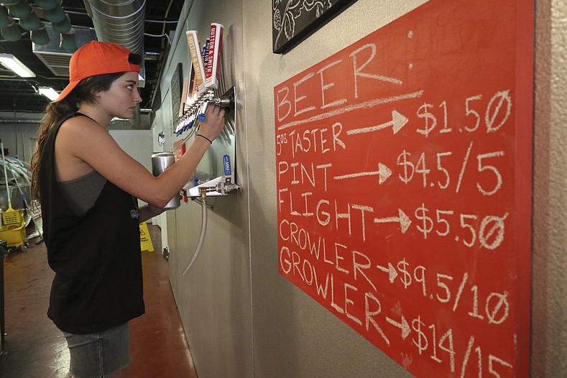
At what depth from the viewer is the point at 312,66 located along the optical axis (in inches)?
35.3

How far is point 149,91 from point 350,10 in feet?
33.0

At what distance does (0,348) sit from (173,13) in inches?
183

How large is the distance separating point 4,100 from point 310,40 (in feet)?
46.1

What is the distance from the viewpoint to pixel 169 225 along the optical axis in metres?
4.72

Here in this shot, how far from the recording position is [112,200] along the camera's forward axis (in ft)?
4.47

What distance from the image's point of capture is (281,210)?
113 centimetres

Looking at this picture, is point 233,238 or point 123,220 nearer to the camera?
point 123,220

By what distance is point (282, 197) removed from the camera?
3.67ft

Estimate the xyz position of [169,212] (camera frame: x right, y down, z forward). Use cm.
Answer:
(-148, 30, 470)

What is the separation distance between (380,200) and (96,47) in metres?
1.32

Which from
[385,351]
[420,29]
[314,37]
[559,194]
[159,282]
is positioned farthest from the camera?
[159,282]

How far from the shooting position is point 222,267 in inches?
74.6

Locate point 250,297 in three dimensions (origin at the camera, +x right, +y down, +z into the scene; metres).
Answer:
(-0.13, 0.44, 1.48)

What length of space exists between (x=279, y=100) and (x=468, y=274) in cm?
75

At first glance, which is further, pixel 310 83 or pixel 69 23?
pixel 69 23

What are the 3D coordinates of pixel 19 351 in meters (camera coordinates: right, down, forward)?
(-2.31, 1.42, 3.17)

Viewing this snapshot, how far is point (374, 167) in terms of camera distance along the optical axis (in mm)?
681

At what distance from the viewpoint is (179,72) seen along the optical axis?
316 centimetres

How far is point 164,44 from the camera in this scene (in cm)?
577

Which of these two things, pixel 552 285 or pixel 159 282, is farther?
pixel 159 282

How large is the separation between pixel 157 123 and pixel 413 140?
709 cm

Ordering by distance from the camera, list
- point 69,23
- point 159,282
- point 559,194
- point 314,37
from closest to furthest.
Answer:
point 559,194 → point 314,37 → point 69,23 → point 159,282
